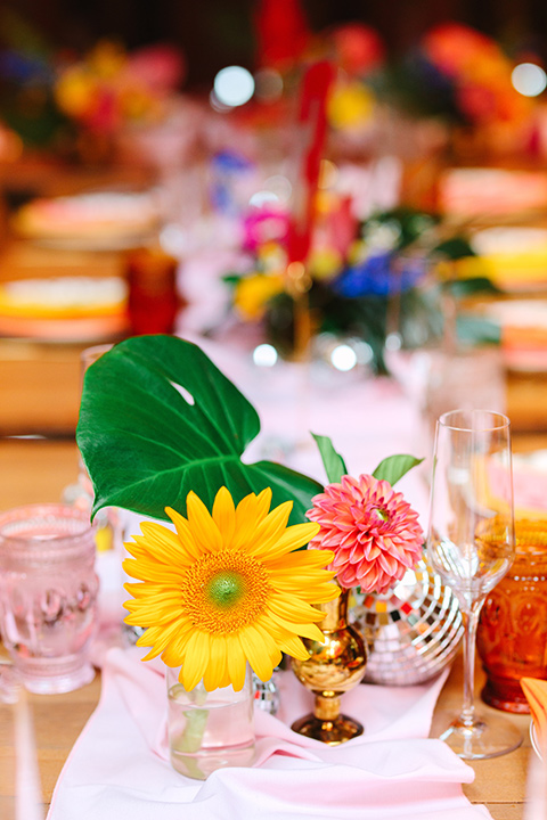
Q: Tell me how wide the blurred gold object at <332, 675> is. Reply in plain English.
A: My estimate is 46 millimeters.
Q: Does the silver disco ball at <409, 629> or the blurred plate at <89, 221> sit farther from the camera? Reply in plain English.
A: the blurred plate
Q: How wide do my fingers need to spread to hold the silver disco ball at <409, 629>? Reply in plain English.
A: Around 86 millimeters across.
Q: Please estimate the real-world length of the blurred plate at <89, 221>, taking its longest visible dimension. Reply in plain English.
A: I'd guess 268 millimeters.
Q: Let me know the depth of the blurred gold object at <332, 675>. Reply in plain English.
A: Roughly 1067 millimeters.
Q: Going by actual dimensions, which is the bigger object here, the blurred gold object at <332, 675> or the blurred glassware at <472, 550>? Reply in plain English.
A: The bigger one is the blurred glassware.
